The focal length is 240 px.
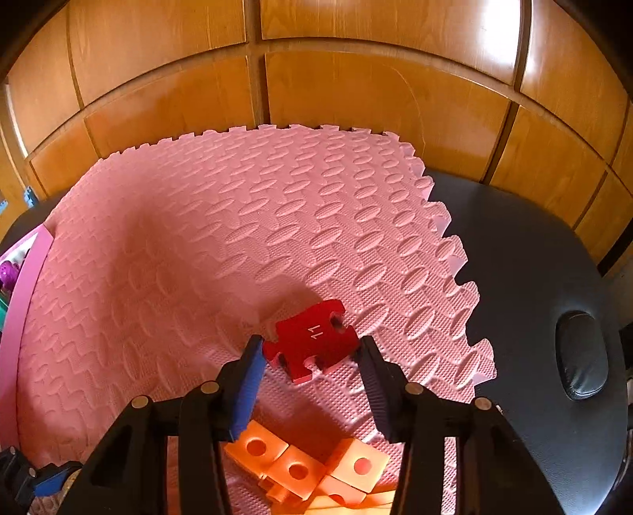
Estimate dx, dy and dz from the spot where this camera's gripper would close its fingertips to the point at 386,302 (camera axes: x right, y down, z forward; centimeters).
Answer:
(4.6, -2.0, 1.7)

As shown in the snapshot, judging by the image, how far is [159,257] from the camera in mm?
166

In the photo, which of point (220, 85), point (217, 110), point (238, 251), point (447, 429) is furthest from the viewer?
point (217, 110)

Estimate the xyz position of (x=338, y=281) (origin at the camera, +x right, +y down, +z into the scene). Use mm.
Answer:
(17, 4, 154)

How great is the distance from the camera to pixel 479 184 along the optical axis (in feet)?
0.924

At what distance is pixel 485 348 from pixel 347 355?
97mm

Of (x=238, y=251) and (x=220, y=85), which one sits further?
(x=220, y=85)

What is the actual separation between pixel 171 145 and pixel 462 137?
17.98 inches

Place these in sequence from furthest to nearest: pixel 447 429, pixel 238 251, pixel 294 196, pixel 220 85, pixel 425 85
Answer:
pixel 220 85 > pixel 425 85 > pixel 294 196 > pixel 238 251 > pixel 447 429

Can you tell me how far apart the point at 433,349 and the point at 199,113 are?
423 mm

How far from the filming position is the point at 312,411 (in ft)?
0.357

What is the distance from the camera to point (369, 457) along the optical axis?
0.078m

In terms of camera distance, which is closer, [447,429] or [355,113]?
[447,429]

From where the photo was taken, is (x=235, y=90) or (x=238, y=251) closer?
(x=238, y=251)

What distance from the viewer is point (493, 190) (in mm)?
281

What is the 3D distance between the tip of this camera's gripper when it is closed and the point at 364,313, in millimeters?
36

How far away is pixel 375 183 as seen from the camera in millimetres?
219

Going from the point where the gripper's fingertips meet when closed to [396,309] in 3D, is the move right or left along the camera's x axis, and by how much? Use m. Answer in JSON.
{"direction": "right", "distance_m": 0.051}

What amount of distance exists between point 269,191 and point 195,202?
0.235 feet

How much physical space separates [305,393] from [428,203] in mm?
195

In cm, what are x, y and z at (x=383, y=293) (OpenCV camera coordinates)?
(4.6, 1.1, 14.9)

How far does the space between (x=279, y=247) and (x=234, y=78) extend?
0.936 ft

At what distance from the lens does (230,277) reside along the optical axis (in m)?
0.155

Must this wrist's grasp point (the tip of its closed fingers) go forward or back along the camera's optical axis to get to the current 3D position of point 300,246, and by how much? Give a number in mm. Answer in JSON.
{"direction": "forward", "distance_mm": 42}

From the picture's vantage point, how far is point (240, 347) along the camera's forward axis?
128 mm

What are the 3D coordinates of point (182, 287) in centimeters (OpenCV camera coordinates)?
(-8.9, 0.8, 15.1)

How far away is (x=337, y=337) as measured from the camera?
0.115 meters
